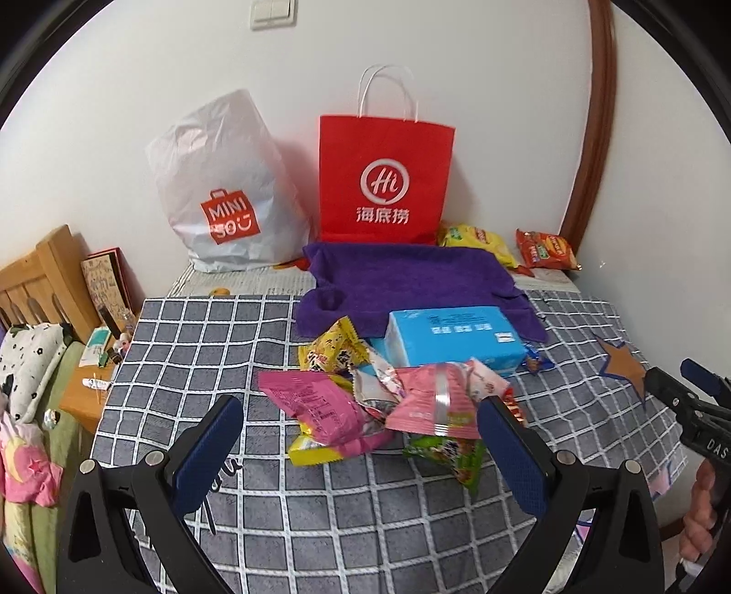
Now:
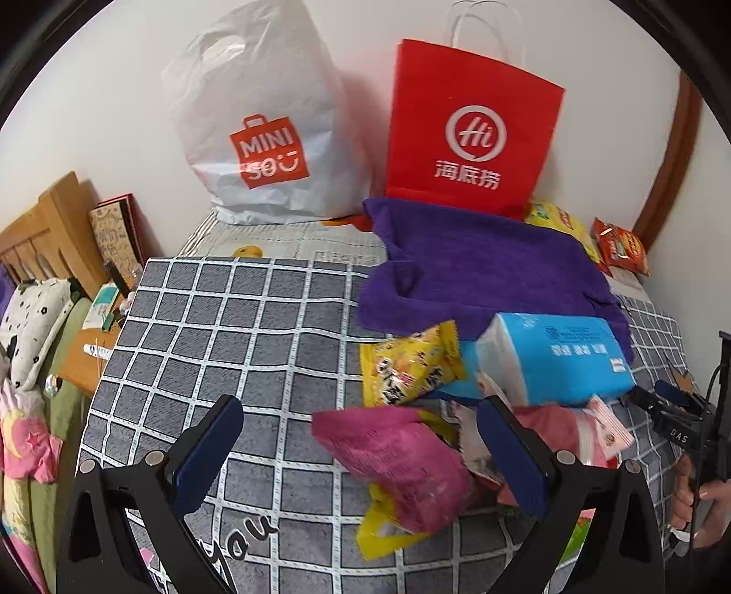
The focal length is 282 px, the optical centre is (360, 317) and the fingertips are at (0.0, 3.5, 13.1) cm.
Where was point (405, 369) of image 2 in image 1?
[321, 352]
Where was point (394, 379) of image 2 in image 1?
[315, 360]
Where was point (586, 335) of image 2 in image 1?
[470, 319]
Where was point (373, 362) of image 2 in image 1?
[306, 355]
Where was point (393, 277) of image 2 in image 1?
[318, 298]
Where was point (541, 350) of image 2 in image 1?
[422, 332]
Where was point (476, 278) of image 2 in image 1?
[389, 295]
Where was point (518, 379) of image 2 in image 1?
[402, 353]
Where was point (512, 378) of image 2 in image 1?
[399, 354]
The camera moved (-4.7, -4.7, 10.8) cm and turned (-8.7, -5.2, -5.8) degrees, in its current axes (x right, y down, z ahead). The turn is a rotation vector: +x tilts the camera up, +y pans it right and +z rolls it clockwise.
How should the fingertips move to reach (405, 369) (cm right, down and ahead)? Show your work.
In image 1: (321, 352)
Lens distortion: small
Without the rotation = (321, 352) rotated by (8.7, 5.2, 5.8) degrees = (346, 306)
Shift in y = 306 - 369 = -63 px
Pixels from centre = 306 - 317 = -11 px
Depth = (focal length * move down - pixels from centre * move ahead) / shift = (282 * (-4.7) - (-11) * 10.8) / (-63) = (-1325.4 - (-118.8)) / (-63) = -1206.6 / (-63) = 19.2 cm
Right of the camera = (x - centre x) * depth / focal length = (405 - 360) * 19.2 / 282 = 3.1 cm
Down from the camera = (y - centre y) * depth / focal length = (369 - 317) * 19.2 / 282 = 3.5 cm
Offset = (right, down, depth) - fingertips = (3.1, 3.5, 19.2) - (0.0, 3.5, 13.1) = (3.1, 0.0, 6.1) cm
Would closing now pinch that exact spot? no
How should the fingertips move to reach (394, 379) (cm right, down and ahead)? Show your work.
In image 1: (315, 360)
Lens distortion: small
Without the rotation = (315, 360) rotated by (8.7, 5.2, 5.8) degrees = (339, 313)
Shift in y = 313 - 379 = -66 px
Pixels from centre = 313 - 317 = -4 px
Depth = (focal length * move down - pixels from centre * move ahead) / shift = (282 * (-4.7) - (-4) * 10.8) / (-66) = (-1325.4 - (-43.2)) / (-66) = -1282.2 / (-66) = 19.4 cm
Right of the camera = (x - centre x) * depth / focal length = (394 - 360) * 19.4 / 282 = 2.3 cm
Down from the camera = (y - centre y) * depth / focal length = (379 - 317) * 19.4 / 282 = 4.3 cm
Offset = (right, down, depth) - fingertips = (2.3, 4.3, 19.4) - (0.0, 3.5, 13.1) = (2.3, 0.8, 6.3) cm
Would closing now pinch that exact spot? no
